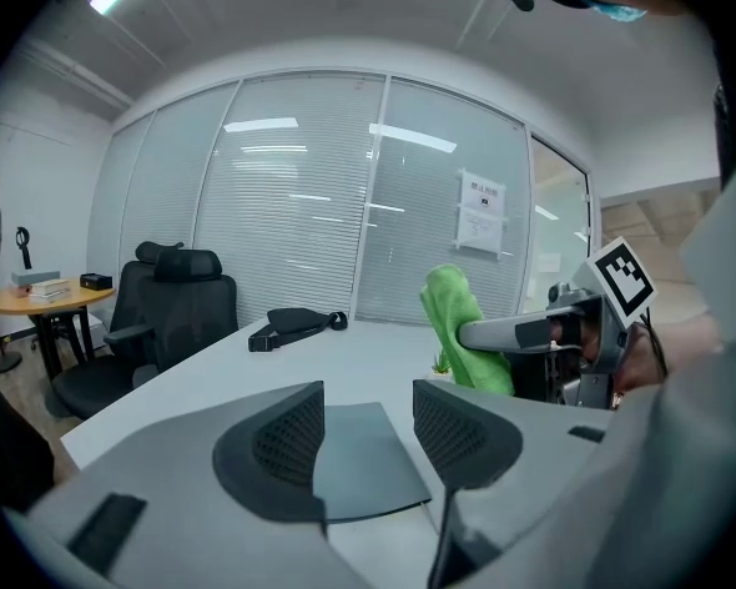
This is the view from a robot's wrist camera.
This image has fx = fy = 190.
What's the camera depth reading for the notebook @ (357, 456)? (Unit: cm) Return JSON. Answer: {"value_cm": 23.4}
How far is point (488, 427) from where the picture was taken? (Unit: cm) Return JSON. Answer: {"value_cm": 4.6}
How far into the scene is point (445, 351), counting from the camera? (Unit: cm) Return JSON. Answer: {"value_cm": 17.1}
